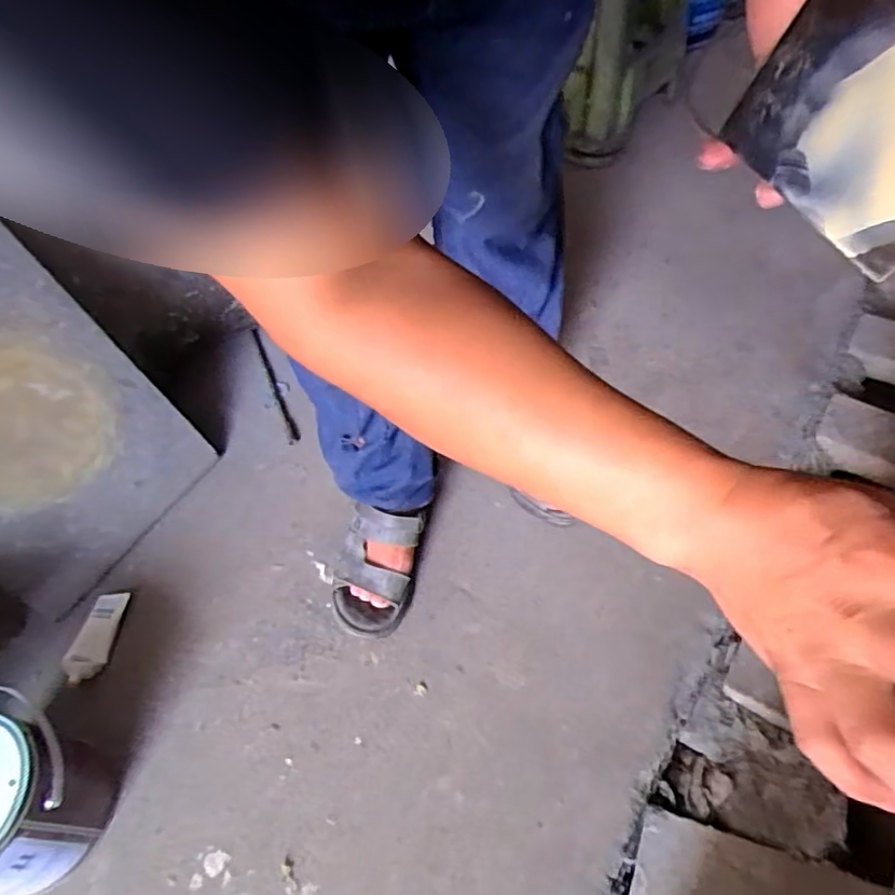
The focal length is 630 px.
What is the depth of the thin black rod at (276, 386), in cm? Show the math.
Edge pixels: (255, 327), (295, 443)
True size ≈ 21.2 cm
Size in pixels = sqrt((295 - 255)^2 + (443 - 327)^2) = 123 px
Depth = focal length * true size / size in pixels = 630 * 21.2 / 123 = 108.6 cm
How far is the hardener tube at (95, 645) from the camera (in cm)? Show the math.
Edge pixels: (125, 592), (71, 686)
True size ≈ 13.9 cm
Size in pixels = sqrt((125 - 71)^2 + (686 - 592)^2) = 108 px
Depth = focal length * true size / size in pixels = 630 * 13.9 / 108 = 81.1 cm
